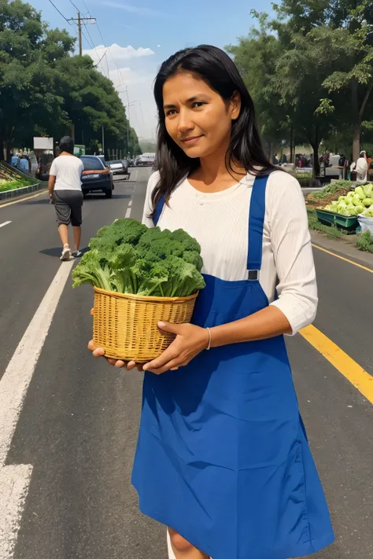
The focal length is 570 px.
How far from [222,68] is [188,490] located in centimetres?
122

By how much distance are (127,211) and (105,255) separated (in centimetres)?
1685

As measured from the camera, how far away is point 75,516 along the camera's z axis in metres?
2.69

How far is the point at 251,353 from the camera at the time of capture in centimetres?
160

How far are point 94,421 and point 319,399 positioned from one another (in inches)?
62.0

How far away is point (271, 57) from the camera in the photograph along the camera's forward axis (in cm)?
3134

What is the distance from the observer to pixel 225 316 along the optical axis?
5.21 ft

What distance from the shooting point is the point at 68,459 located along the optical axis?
3.18 metres

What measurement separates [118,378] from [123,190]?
2676 centimetres

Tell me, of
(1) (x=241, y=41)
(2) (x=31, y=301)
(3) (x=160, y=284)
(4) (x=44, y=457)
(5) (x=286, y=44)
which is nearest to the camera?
(3) (x=160, y=284)

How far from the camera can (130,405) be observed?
3.90 meters

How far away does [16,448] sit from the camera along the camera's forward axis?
10.8ft

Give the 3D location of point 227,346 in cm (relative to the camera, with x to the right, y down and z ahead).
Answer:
(12, 19, 160)

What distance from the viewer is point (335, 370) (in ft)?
15.0

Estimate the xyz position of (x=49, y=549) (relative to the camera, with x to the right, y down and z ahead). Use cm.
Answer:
(-60, 119, 248)

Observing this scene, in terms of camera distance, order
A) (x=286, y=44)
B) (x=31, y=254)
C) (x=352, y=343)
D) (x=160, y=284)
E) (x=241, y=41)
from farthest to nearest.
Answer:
(x=241, y=41) > (x=286, y=44) > (x=31, y=254) > (x=352, y=343) > (x=160, y=284)

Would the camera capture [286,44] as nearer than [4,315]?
No

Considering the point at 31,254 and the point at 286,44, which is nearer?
the point at 31,254

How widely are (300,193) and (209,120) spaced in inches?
13.3

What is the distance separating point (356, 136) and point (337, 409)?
24.0 metres

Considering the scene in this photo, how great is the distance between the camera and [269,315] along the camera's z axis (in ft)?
5.00

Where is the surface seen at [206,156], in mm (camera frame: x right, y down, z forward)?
(61, -371, 1711)
